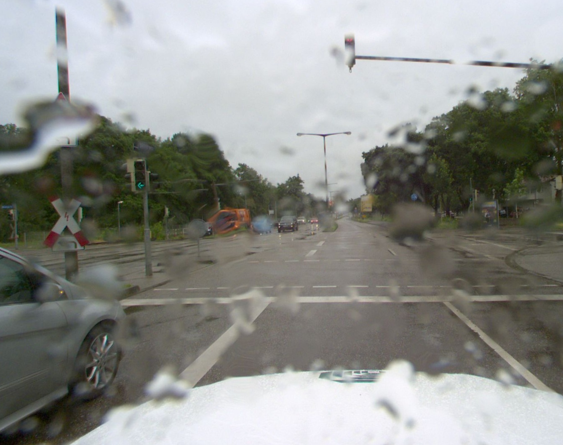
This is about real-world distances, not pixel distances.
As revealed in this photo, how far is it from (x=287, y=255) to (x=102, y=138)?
27.7ft

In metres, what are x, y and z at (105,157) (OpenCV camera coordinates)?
(-3.69, -1.40, 9.55)

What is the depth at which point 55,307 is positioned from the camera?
3.40 m

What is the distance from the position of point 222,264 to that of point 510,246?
12.2 metres

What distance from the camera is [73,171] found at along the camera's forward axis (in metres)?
59.3

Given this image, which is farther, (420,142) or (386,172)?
(386,172)

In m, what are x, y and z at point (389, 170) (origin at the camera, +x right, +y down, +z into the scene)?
(12.76, -6.08, 46.46)

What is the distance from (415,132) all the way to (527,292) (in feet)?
132

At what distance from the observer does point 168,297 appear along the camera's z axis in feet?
27.8

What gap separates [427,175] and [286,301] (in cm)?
4061

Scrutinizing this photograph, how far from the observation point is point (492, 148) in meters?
40.3

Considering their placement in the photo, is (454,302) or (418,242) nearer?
(454,302)

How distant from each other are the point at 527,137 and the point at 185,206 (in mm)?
57690

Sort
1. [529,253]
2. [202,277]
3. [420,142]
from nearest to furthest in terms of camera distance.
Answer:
[202,277] → [529,253] → [420,142]

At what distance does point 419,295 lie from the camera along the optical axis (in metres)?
7.51

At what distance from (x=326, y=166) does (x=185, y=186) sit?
43.1 metres

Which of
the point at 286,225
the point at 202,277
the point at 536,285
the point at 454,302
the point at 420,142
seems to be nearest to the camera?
the point at 454,302

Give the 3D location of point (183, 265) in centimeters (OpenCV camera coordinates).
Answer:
(-312, 140, 1428)

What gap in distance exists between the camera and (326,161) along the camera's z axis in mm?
41841

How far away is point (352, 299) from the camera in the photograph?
7423 millimetres

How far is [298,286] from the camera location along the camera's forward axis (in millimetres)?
8892

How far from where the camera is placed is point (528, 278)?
29.6 feet
